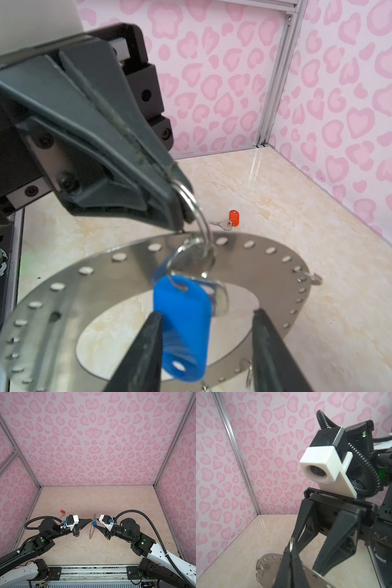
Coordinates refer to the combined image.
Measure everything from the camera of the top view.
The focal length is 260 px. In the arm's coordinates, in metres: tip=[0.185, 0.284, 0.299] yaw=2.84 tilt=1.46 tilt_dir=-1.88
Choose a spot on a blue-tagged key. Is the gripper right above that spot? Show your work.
Blue-tagged key: pixel (183, 329)
Going straight down, the gripper lands at: (203, 324)
Error right in the picture ≈ -0.007 m
Error up in the picture ≈ -0.002 m
Picture right, in the arm's axes = (cos(yaw), sin(yaw)) = (cos(2.84), sin(2.84)) = (-0.955, 0.297)
Picture up, in the arm's axes = (-sin(yaw), cos(yaw)) = (-0.297, -0.955)
Move = error right × picture right + error up × picture up = -0.007 × (-0.955, 0.297) + (-0.002) × (-0.297, -0.955) = (0.007, 0.000) m
Goal = tip + move = (0.185, 0.284) + (0.007, 0.000) = (0.192, 0.284) m
Length of the move = √(0.007² + 0.000²) = 0.007 m
Lined up (within 0.02 m)? 0.007 < 0.02, so yes
